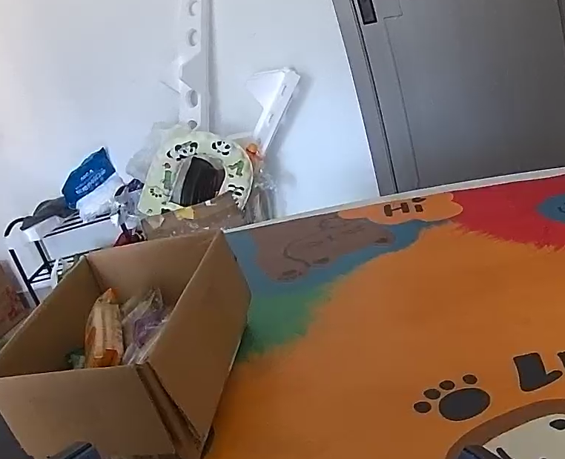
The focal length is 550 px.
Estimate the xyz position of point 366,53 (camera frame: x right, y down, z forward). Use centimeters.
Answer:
(30.8, -66.1, 197.8)

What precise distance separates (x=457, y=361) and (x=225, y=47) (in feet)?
6.07

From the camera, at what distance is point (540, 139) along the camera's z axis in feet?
6.58

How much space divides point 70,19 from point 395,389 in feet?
7.04

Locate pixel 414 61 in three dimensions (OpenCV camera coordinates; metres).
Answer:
(0.486, -0.637, 1.966)

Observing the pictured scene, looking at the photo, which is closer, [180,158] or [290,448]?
[290,448]

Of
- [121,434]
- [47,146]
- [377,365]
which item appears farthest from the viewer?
[47,146]

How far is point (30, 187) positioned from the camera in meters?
2.38

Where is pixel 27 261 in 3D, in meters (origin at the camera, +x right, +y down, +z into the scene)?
(-1.157, 0.115, 2.342)

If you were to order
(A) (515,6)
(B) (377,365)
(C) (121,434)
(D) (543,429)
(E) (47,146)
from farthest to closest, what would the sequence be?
(E) (47,146) → (A) (515,6) → (B) (377,365) → (C) (121,434) → (D) (543,429)

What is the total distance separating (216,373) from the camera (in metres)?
0.41

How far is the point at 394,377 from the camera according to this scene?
403 millimetres

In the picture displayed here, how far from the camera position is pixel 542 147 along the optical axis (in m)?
2.02

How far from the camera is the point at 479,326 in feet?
1.42

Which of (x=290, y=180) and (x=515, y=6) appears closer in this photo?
(x=515, y=6)

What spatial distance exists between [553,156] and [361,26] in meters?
0.90

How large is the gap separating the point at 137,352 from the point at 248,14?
1.81 m

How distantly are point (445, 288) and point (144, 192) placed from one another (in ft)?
5.15

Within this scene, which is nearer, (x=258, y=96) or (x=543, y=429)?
(x=543, y=429)

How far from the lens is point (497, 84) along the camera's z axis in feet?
6.40

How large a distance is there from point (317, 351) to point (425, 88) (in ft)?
5.71

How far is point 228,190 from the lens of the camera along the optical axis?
6.340 feet

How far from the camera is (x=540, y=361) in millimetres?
372
